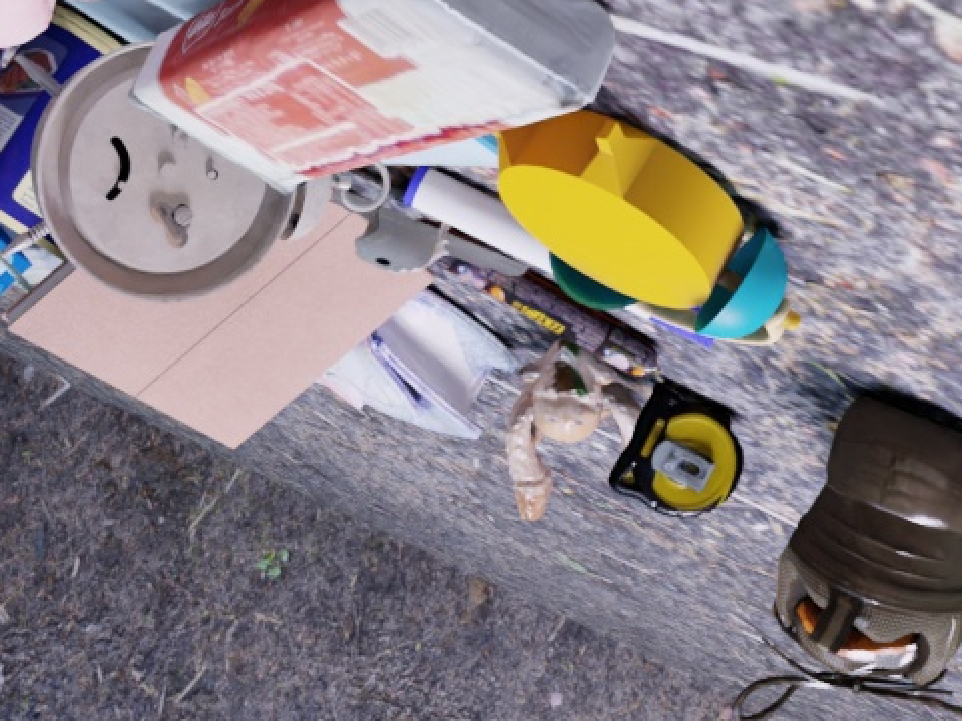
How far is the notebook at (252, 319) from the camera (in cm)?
88.0
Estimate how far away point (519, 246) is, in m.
0.761
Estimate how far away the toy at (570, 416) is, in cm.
97.5
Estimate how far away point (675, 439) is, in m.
0.926
